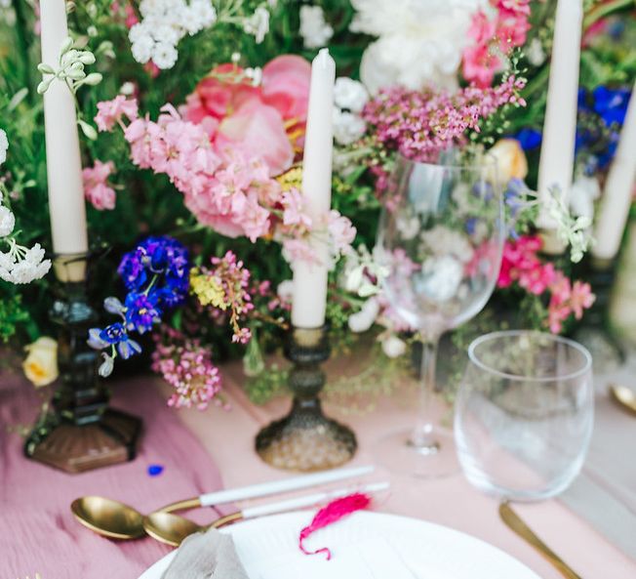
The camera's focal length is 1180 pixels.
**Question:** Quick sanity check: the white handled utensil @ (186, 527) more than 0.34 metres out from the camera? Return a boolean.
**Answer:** true

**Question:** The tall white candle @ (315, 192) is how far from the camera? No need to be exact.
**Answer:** Somewhere near 76 centimetres.

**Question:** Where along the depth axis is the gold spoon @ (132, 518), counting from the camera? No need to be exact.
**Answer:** Close to 73 centimetres.

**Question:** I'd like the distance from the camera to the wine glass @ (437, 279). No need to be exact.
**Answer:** Approximately 82 centimetres.

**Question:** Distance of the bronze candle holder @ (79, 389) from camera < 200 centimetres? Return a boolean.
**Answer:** true

